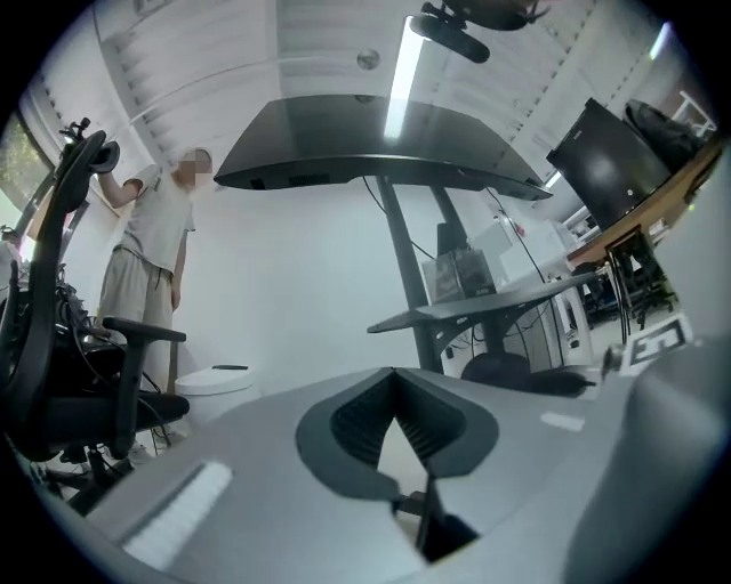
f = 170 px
Of the spot at pixel (427,394) and the spot at pixel (460,420), the one in front from the camera's view is the spot at pixel (460,420).
Measured in 3D, the distance from the spot at pixel (460,420) to the spot at pixel (427,394) is 22 millimetres.
The camera sees the spot at pixel (463,411) at a depth of 56 millimetres.
